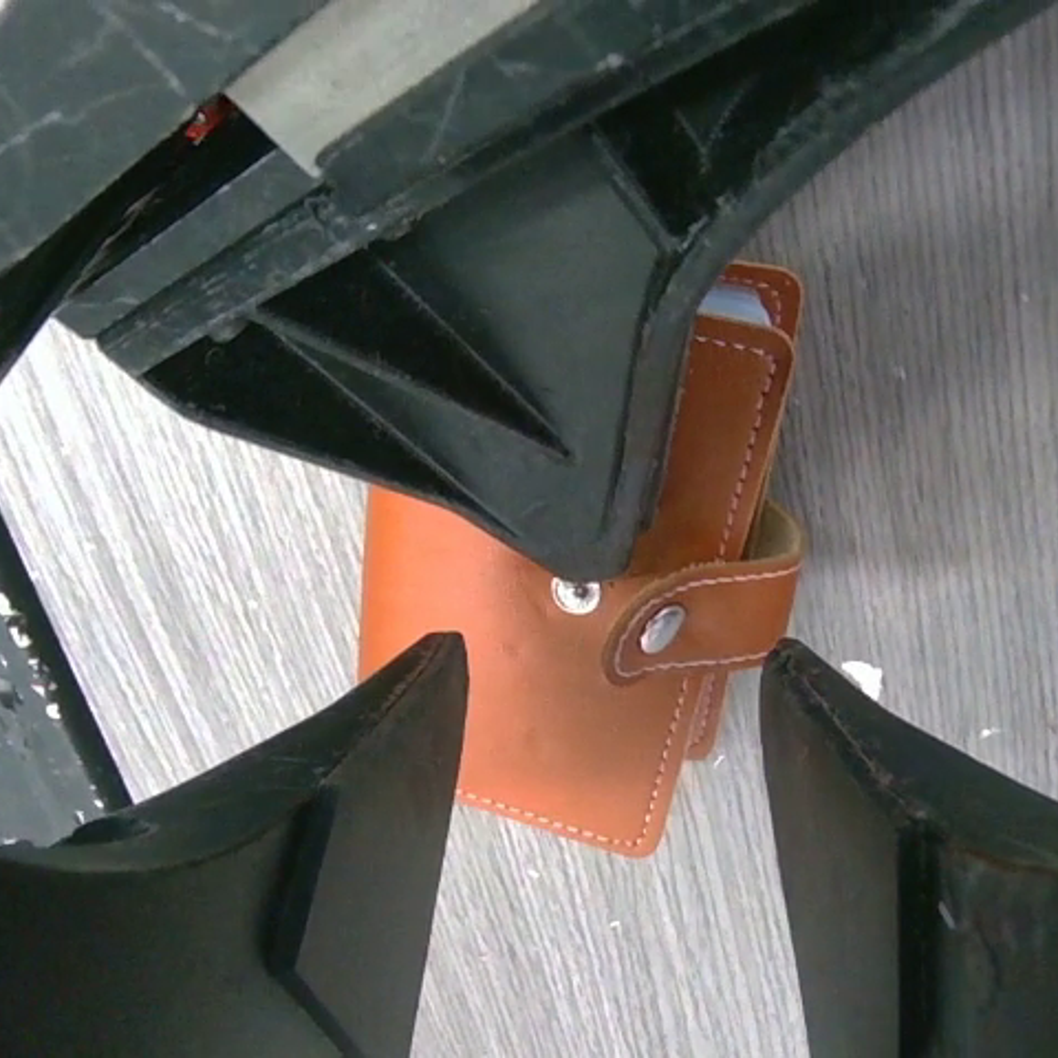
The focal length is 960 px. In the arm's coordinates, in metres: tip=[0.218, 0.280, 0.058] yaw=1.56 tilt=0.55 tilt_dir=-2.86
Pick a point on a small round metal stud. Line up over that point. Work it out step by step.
Small round metal stud: pixel (666, 622)
Going straight down, the gripper lands at: (611, 642)
Error right in the image ≈ 0.008 m
Error up in the image ≈ 0.001 m
Image right, in the arm's axes = (cos(yaw), sin(yaw)) = (cos(1.56), sin(1.56)) = (0.011, 1.000)
Image up, in the arm's axes = (-sin(yaw), cos(yaw)) = (-1.000, 0.011)
Move = error right * image right + error up * image up = 0.008 * (0.011, 1.000) + 0.001 * (-1.000, 0.011) = (-0.001, 0.008) m
Target = tip + move = (0.218, 0.280) + (-0.001, 0.008) = (0.217, 0.288) m
Length of the move = sqrt((-0.001)^2 + 0.008^2) = 0.008 m
Already lined up (within 0.02 m)? 0.008 < 0.02, so yes
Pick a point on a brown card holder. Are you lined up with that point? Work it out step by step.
Brown card holder: pixel (600, 660)
Going straight down, the gripper lands at: (611, 642)
Error right in the image ≈ -0.004 m
Error up in the image ≈ -0.009 m
Image right, in the arm's axes = (cos(yaw), sin(yaw)) = (cos(1.56), sin(1.56)) = (0.011, 1.000)
Image up, in the arm's axes = (-sin(yaw), cos(yaw)) = (-1.000, 0.011)
Move = error right * image right + error up * image up = -0.004 * (0.011, 1.000) + (-0.009) * (-1.000, 0.011) = (0.009, -0.004) m
Target = tip + move = (0.218, 0.280) + (0.009, -0.004) = (0.227, 0.276) m
Length of the move = sqrt(0.009^2 + (-0.004)^2) = 0.010 m
Lined up (within 0.02 m)? 0.010 < 0.02, so yes
